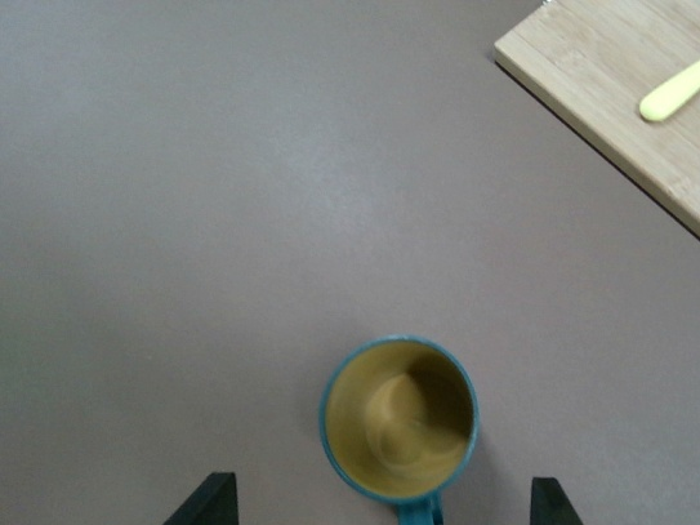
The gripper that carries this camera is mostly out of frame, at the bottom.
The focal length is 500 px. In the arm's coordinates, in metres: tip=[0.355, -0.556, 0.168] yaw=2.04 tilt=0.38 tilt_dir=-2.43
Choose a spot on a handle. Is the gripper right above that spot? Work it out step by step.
Handle: pixel (419, 519)
Where the gripper would land: (412, 489)
Error right in the picture ≈ 0.002 m
Error up in the picture ≈ -0.016 m
Picture right, in the arm's axes = (cos(yaw), sin(yaw)) = (cos(2.04), sin(2.04)) = (-0.452, 0.892)
Picture up, in the arm's axes = (-sin(yaw), cos(yaw)) = (-0.892, -0.452)
Move = error right * picture right + error up * picture up = 0.002 * (-0.452, 0.892) + (-0.016) * (-0.892, -0.452) = (0.013, 0.009) m
New position = tip + move = (0.355, -0.556) + (0.013, 0.009) = (0.368, -0.547) m
Length of the move = sqrt(0.013^2 + 0.009^2) = 0.016 m
Lined up (within 0.02 m)? 0.016 < 0.02, so yes
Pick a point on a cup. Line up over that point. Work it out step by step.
Cup: pixel (400, 406)
Where the gripper would land: (412, 489)
Error right in the picture ≈ -0.018 m
Error up in the picture ≈ 0.048 m
Picture right, in the arm's axes = (cos(yaw), sin(yaw)) = (cos(2.04), sin(2.04)) = (-0.452, 0.892)
Picture up, in the arm's axes = (-sin(yaw), cos(yaw)) = (-0.892, -0.452)
Move = error right * picture right + error up * picture up = -0.018 * (-0.452, 0.892) + 0.048 * (-0.892, -0.452) = (-0.035, -0.038) m
New position = tip + move = (0.355, -0.556) + (-0.035, -0.038) = (0.320, -0.594) m
Length of the move = sqrt((-0.035)^2 + (-0.038)^2) = 0.052 m
Already lined up (within 0.02 m)? 0.052 >= 0.02, so no
